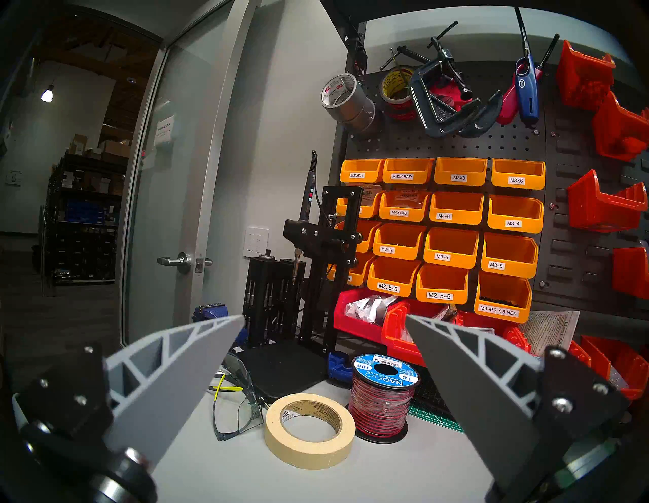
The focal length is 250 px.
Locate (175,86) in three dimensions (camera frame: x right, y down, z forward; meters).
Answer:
(-0.843, -0.939, 1.208)

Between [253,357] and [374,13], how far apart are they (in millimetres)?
889

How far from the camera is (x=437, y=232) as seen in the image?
1.535 feet

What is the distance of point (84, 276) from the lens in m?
2.827

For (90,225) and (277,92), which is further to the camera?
(90,225)

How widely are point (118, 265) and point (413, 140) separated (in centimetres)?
180.3

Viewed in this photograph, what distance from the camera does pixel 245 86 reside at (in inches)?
40.05

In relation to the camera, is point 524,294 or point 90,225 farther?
point 90,225

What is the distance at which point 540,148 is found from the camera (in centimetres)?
41.5

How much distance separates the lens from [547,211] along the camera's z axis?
0.412 m

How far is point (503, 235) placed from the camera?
0.414 meters

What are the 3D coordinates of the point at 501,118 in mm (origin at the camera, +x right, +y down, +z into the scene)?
(307, -232, 373)

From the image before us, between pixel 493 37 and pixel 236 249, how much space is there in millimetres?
1114

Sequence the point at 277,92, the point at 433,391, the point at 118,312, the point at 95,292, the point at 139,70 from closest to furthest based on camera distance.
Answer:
1. the point at 433,391
2. the point at 277,92
3. the point at 118,312
4. the point at 95,292
5. the point at 139,70

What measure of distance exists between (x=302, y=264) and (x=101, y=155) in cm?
402.5

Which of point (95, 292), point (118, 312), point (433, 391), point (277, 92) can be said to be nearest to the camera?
point (433, 391)

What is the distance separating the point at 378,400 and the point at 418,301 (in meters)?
0.227

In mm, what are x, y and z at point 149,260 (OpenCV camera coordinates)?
(-941, 41, 1239)

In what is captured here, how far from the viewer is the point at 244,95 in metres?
1.018

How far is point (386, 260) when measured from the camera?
1.697 feet

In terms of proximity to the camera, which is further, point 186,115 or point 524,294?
point 186,115

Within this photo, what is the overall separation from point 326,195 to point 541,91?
0.520 meters

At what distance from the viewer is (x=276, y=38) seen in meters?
0.945
